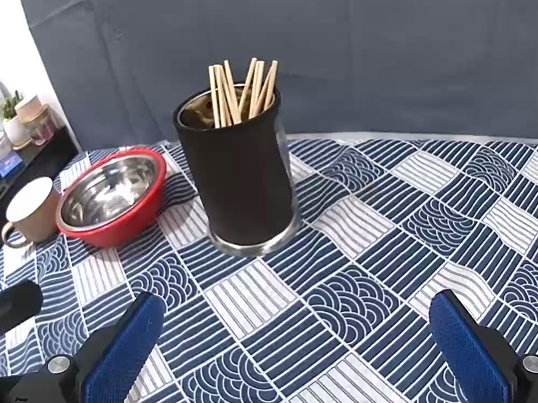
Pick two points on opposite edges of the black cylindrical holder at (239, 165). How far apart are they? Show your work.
Real span ~ 9.7 cm
Edge pixels: (193, 179), (288, 164)
Apparent span = sqrt((288 - 193)**2 + (179 - 164)**2) = 96 px
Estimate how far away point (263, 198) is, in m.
0.33
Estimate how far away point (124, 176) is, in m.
0.45
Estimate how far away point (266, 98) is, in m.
0.32
